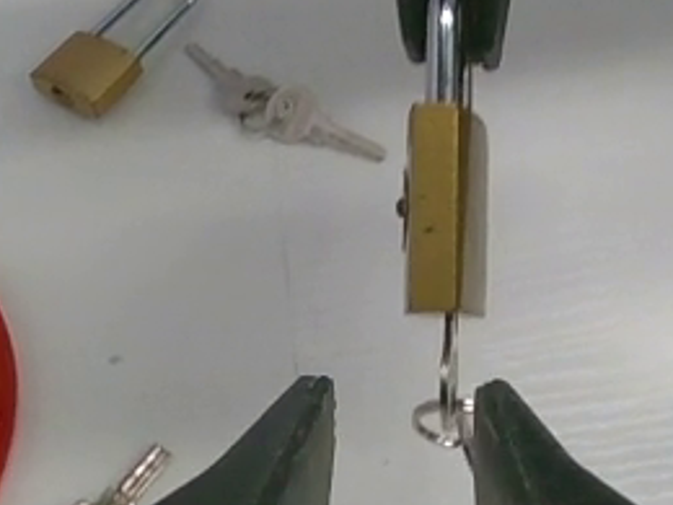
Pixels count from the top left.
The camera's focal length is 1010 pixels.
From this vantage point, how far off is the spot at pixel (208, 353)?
approximately 12.3 inches
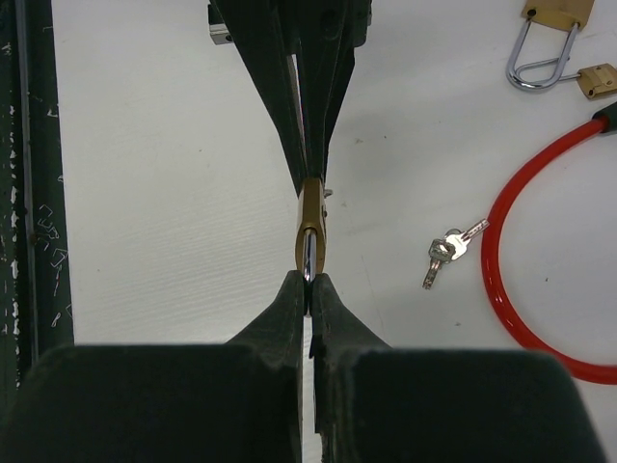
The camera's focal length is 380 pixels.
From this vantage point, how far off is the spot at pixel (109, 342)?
approximately 11.6 inches
